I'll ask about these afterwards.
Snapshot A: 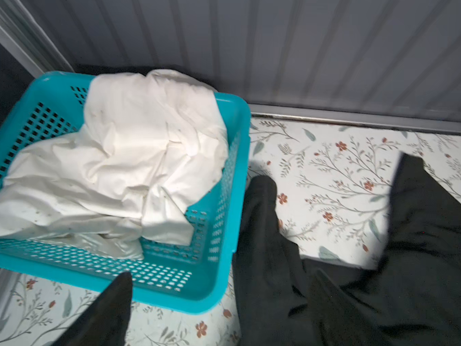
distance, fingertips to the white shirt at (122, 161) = 35.9 cm
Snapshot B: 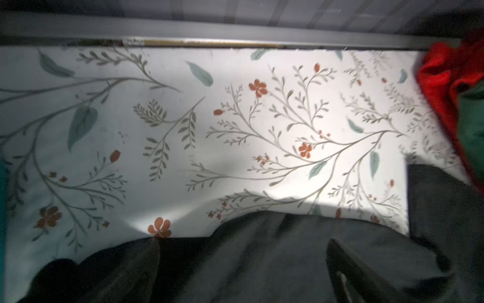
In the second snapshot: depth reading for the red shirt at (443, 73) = 21.4 cm
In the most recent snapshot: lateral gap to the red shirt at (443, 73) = 25.7 cm to the right
